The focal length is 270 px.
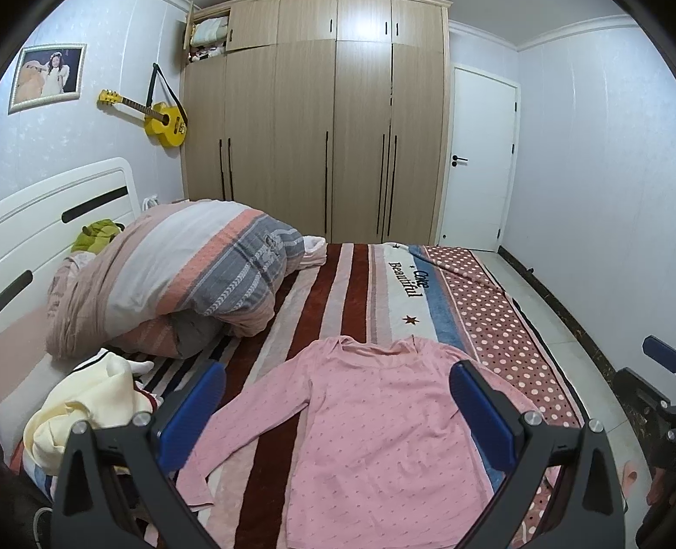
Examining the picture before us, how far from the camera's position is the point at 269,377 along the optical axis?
0.609 metres

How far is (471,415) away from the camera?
0.274 feet

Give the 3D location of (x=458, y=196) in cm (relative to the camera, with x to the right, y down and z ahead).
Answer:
(125.5, -82.3, 247.6)

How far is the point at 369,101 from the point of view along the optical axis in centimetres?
164.5

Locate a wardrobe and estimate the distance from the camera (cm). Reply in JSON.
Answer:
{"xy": [322, 132], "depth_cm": 177.6}

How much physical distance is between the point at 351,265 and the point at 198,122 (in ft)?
6.034

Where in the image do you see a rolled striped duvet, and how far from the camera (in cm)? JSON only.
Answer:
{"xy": [176, 270], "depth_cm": 48.5}

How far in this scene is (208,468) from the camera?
1.190ft

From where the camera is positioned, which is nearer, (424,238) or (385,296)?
(385,296)

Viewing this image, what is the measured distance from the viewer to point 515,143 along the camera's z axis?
2.112m

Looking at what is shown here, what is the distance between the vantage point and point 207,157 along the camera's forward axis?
187.8 centimetres

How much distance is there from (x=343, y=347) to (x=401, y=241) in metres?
1.614

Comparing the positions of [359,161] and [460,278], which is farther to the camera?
[359,161]

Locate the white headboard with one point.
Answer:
(59,210)

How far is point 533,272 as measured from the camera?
2.044 metres

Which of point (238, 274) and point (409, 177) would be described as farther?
point (409, 177)

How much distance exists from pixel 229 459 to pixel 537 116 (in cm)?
315.3

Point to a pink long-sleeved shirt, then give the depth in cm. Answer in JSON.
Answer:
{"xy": [374, 430], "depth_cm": 47.0}

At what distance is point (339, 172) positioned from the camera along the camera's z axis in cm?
191.8

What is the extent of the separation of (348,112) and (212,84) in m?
1.165

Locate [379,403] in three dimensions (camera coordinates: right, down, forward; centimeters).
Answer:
(9.3, 28.7, 53.6)

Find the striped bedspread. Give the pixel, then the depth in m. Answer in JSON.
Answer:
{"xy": [357, 279], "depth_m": 1.052}
